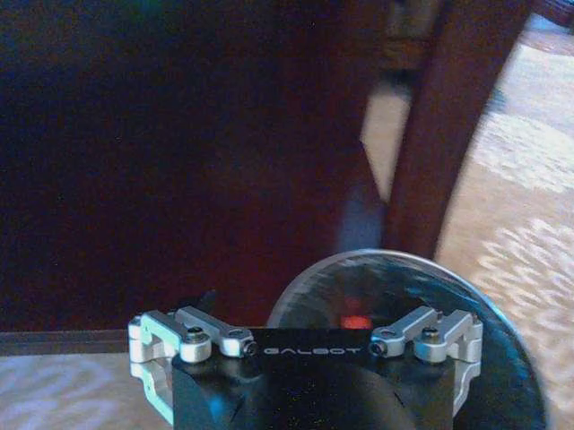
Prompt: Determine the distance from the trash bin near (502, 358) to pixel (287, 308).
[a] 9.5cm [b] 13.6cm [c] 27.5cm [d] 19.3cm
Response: d

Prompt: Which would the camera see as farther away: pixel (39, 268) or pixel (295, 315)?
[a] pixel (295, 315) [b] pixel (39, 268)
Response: b

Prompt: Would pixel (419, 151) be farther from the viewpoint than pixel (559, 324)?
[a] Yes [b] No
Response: b

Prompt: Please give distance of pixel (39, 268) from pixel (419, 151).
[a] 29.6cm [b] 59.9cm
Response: b

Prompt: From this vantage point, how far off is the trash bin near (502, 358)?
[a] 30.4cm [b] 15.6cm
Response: a

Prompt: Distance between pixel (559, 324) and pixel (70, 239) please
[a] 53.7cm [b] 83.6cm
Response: b

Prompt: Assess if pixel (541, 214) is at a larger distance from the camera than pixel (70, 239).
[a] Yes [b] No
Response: a

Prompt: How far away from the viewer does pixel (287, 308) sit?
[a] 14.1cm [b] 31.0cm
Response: b

